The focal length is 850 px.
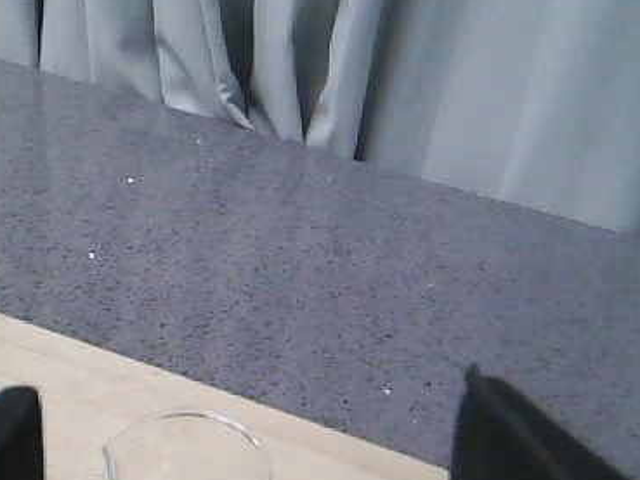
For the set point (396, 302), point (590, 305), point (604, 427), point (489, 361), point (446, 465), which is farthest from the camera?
point (590, 305)

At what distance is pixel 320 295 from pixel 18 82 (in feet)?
1.170

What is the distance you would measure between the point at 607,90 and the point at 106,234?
347 mm

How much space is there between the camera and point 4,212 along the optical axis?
1.668 feet

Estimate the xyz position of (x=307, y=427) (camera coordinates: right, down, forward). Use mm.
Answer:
(-5, 80, 366)

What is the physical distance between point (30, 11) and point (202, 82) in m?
0.170

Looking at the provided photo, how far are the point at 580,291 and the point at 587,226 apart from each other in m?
0.098

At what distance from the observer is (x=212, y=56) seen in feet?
2.125

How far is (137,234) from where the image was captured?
0.513 m

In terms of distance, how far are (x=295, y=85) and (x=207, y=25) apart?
81 millimetres

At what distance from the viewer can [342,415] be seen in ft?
1.327

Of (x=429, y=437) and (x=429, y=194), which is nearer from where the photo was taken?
(x=429, y=437)

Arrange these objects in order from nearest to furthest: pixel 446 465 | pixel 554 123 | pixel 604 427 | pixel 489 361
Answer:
pixel 446 465
pixel 604 427
pixel 489 361
pixel 554 123

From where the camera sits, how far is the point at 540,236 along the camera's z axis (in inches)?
23.65

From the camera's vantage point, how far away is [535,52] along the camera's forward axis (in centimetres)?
60.1

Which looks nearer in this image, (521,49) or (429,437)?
(429,437)

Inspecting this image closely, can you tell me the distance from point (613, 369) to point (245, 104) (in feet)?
1.139

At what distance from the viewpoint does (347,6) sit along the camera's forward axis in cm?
60.6

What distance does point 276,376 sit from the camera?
419 millimetres

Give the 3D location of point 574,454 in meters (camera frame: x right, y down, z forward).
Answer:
(0.027, 0.023, 0.096)

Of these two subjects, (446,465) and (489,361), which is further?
(489,361)

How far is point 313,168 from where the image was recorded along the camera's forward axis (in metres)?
0.635

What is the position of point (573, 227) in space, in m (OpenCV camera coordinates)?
(0.179, -0.009, 0.620)
